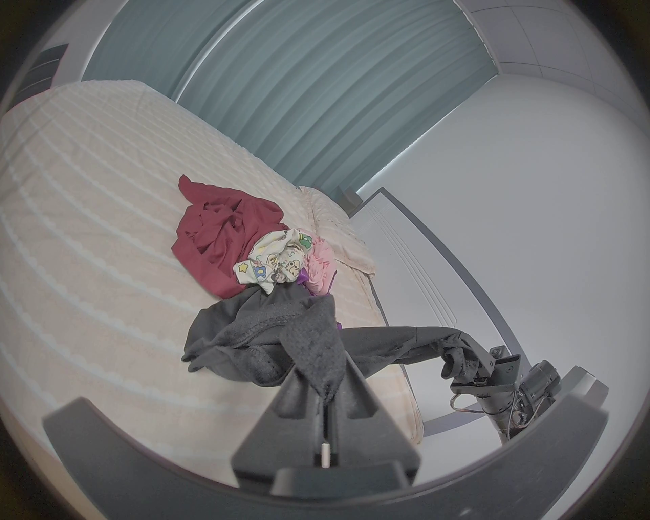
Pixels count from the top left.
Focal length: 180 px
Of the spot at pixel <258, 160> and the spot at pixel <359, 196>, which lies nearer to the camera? spot at pixel <258, 160>
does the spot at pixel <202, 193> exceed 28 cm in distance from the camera Yes.
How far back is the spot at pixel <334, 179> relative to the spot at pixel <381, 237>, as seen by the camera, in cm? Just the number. 51.3
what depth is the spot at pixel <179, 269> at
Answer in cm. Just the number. 28.2
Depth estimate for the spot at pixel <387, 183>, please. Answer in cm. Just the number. 134.9
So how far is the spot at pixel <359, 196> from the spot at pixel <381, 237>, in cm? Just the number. 63.8
